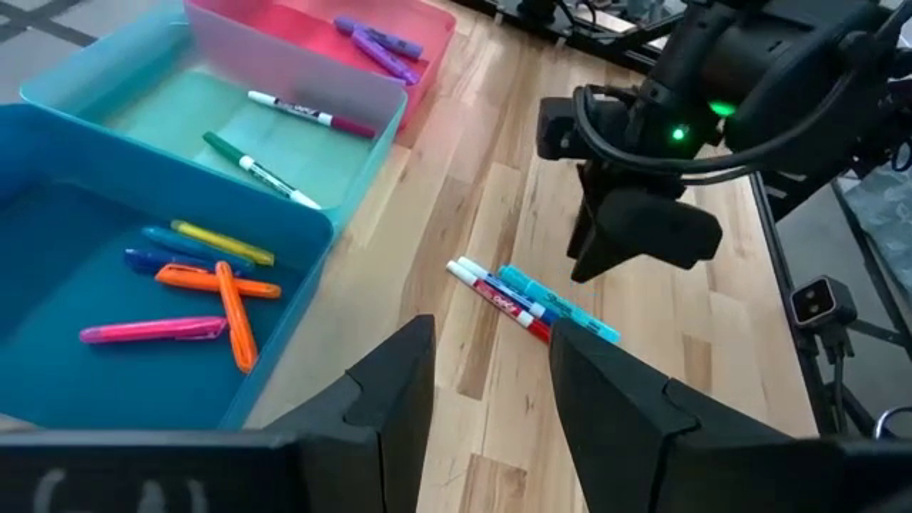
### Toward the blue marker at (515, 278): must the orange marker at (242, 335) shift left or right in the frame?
right

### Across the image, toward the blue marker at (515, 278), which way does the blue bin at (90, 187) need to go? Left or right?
right

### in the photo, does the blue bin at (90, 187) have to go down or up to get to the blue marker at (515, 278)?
down

